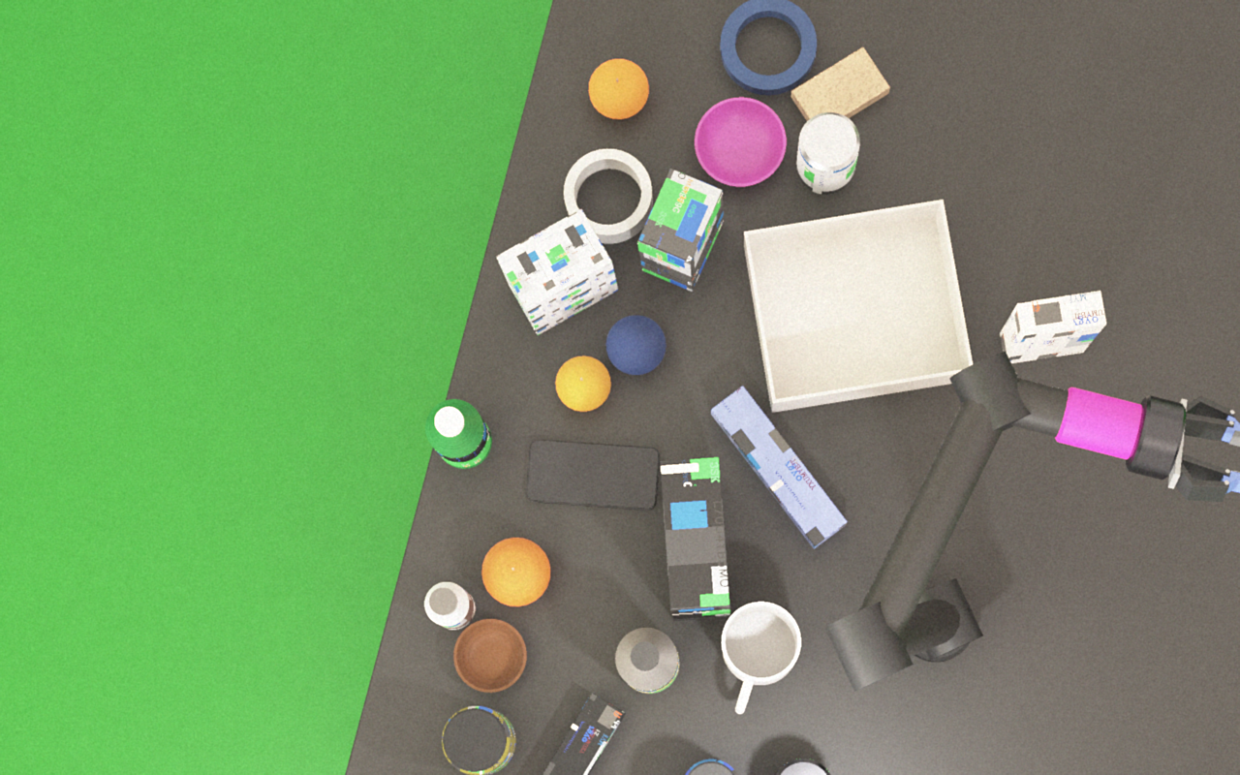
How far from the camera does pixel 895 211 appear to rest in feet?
9.391

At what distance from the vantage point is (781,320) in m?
2.914

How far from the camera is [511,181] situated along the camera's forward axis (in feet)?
9.691

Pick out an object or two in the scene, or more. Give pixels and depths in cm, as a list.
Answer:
- bottle (449, 605): 276.9 cm

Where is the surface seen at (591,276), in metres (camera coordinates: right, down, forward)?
(-0.031, -0.119, 2.784)

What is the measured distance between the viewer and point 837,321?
9.550ft

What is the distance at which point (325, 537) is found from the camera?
3.708 meters

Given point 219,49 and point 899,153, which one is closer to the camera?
point 899,153

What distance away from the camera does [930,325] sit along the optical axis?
2.906 metres

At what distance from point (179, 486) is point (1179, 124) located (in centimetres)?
155.9

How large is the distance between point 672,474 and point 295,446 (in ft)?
3.792

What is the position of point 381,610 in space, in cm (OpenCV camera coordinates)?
(-34.0, 31.8, 368.9)

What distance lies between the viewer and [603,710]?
9.255 feet

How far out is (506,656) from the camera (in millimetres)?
2869

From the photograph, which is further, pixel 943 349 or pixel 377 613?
pixel 377 613

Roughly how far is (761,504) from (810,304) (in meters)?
0.232

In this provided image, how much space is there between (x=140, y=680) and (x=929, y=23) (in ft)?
4.969

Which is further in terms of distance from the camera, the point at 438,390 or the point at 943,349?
the point at 438,390
